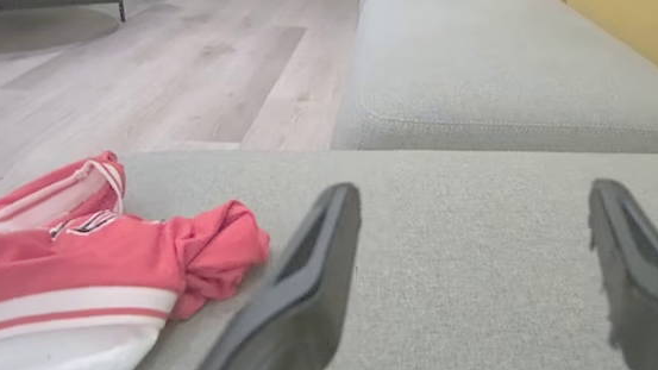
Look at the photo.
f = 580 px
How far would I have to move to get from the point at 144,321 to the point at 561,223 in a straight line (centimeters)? Close to 28.0 cm.
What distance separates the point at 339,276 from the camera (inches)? 3.6 in from the camera.
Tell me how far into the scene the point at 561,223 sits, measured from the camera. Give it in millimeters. Close to 416 mm.
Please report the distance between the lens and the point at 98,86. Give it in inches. The camera is 74.2 in from the point at 98,86.
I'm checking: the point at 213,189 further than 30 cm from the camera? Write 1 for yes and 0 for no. 1
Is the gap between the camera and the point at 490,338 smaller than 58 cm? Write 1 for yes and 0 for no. 1
